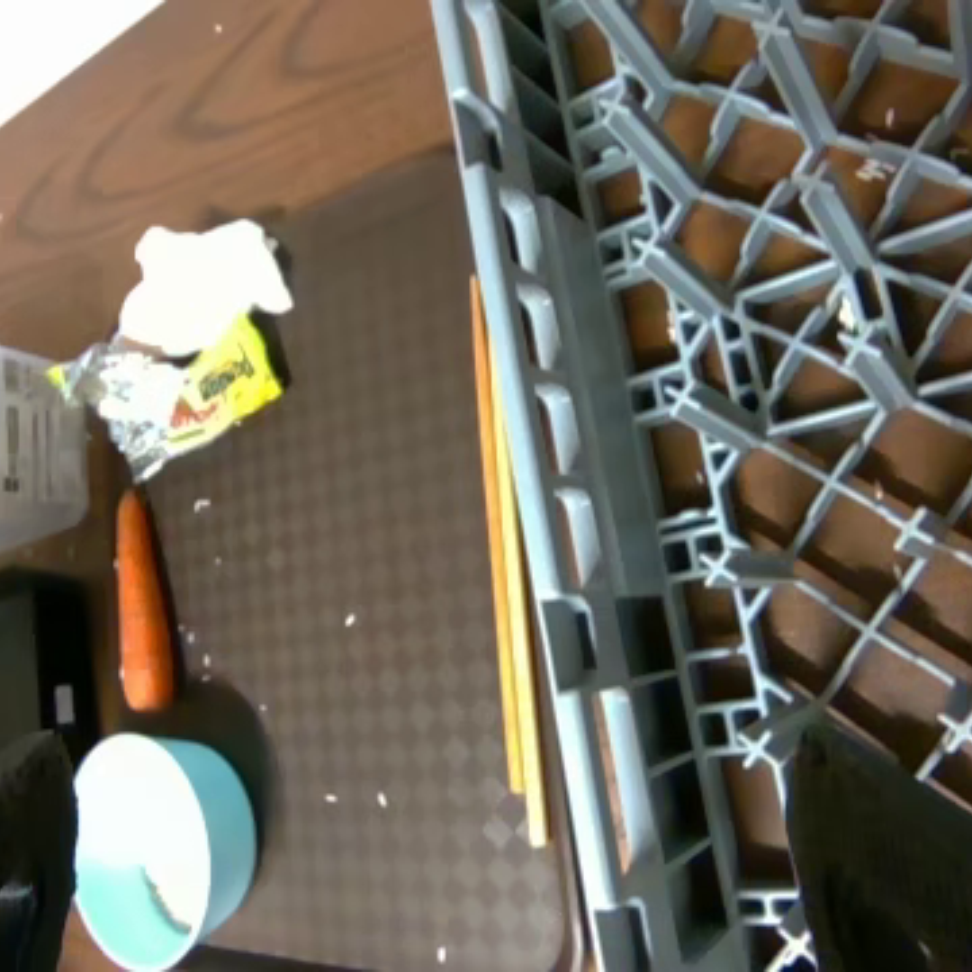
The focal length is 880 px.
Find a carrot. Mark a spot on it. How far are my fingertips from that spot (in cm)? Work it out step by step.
Where the fingertips would meet: pixel (437, 803), depth ≈ 9.5 cm
Carrot: pixel (144, 625), depth ≈ 51.4 cm
Ahead = object depth − fingertip depth = 51.4 − 9.5 = 41.9 cm
Right of the fingertips ≈ -17.3 cm
Down from the fingertips ≈ 4.9 cm
Distance = √(ahead² + right² + down²) = √(41.9² + (-17.3)² + 4.9²) = 45.6 cm
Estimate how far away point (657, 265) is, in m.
0.339
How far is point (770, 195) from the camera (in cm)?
33.5
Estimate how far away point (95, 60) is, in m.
0.642
